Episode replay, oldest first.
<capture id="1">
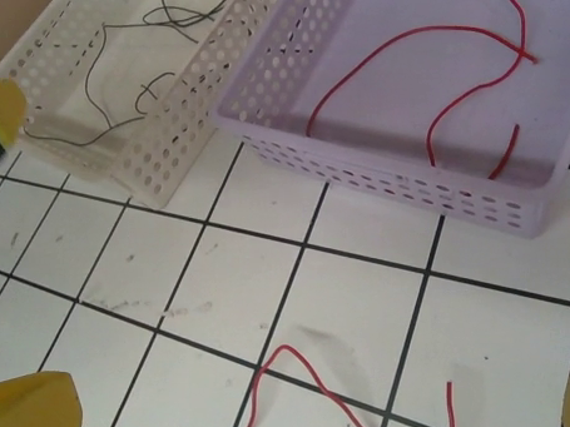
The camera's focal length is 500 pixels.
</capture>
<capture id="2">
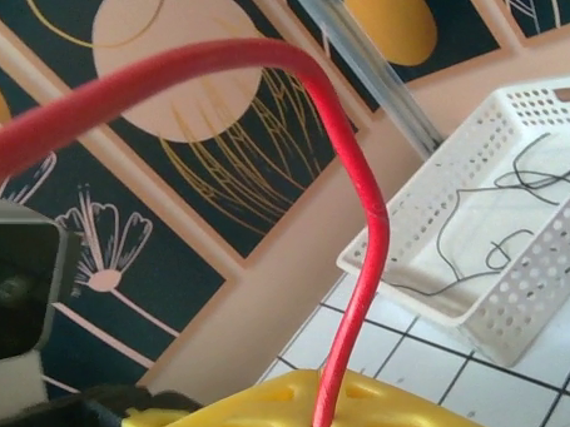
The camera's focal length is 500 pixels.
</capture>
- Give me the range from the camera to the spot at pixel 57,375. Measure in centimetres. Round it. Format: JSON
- {"estimate_cm": 67}
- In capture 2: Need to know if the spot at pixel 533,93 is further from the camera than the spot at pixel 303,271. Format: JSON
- {"estimate": false}
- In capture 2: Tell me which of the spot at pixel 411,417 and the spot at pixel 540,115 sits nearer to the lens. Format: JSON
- {"estimate": "spot at pixel 411,417"}
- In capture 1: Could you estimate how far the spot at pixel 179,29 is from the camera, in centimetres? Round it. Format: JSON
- {"estimate_cm": 59}
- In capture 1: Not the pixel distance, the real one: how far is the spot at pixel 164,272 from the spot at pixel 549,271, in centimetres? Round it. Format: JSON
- {"estimate_cm": 30}
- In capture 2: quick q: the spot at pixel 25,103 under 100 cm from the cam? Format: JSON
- {"estimate": true}
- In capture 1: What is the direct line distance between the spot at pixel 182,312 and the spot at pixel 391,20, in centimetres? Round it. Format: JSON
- {"estimate_cm": 33}
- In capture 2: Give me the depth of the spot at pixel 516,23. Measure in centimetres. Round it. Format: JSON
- {"estimate_cm": 63}
